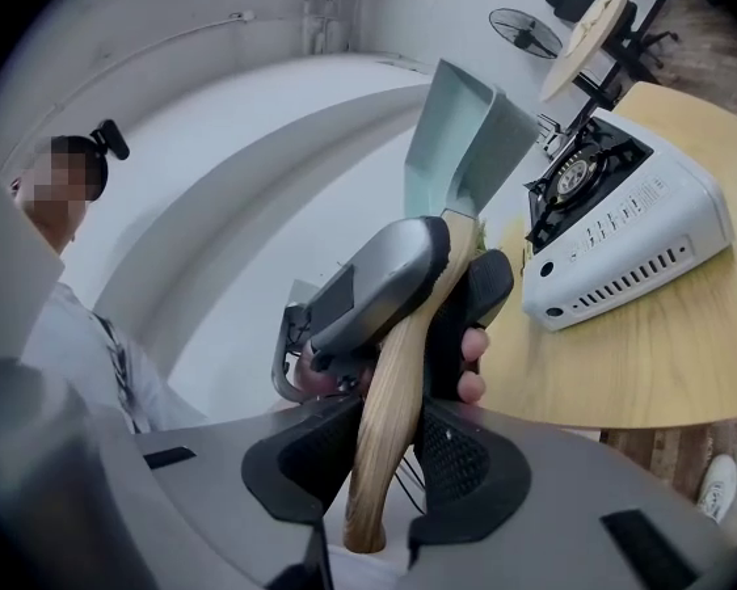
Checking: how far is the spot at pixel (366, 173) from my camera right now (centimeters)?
roughly 62.3 cm
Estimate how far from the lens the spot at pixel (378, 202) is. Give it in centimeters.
roughly 57.0 cm
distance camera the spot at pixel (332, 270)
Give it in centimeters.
roughly 46.0 cm
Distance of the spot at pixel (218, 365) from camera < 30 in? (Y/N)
Y
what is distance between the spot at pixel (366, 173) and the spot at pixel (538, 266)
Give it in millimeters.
roughly 606 mm
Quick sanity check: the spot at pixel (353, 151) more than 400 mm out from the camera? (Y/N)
Y
